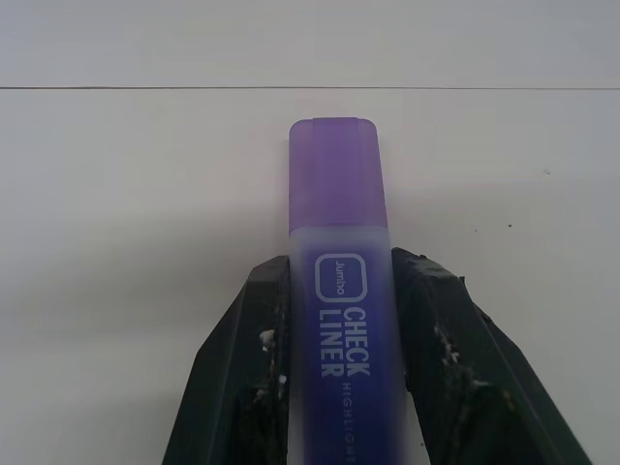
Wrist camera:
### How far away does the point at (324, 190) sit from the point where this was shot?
9.3 centimetres.

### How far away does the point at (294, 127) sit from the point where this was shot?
10.2 centimetres.

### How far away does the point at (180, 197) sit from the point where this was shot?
11.5 centimetres.

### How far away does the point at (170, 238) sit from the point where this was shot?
10.9 centimetres.

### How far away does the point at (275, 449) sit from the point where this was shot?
6.4 centimetres.

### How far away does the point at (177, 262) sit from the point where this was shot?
10.6 centimetres.

